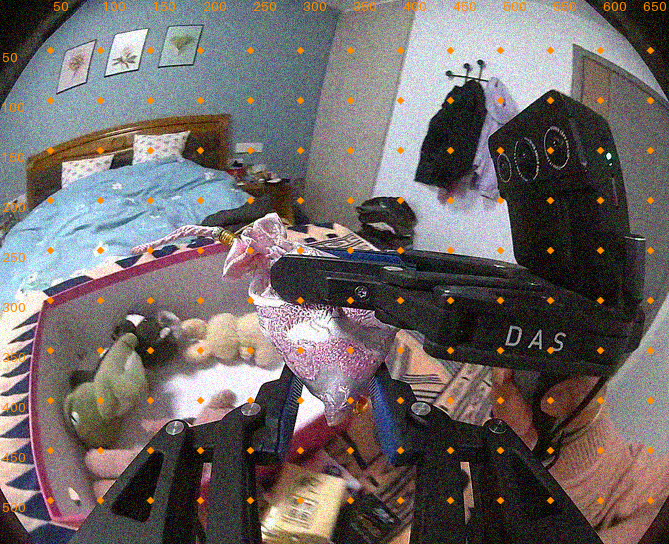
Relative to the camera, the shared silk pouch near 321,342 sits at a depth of 10.2 cm.
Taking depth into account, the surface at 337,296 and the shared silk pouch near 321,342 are 2.4 cm apart.
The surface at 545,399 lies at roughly 9.5 cm from the camera.
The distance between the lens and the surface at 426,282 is 7.4 cm.
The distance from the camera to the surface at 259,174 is 192.9 cm.
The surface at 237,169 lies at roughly 182.2 cm from the camera.
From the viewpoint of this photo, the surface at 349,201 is 201.2 cm away.
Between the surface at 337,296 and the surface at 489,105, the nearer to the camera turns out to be the surface at 337,296.
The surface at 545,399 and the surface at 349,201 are 208.7 cm apart.
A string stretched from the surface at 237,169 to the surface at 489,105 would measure 185.8 cm.
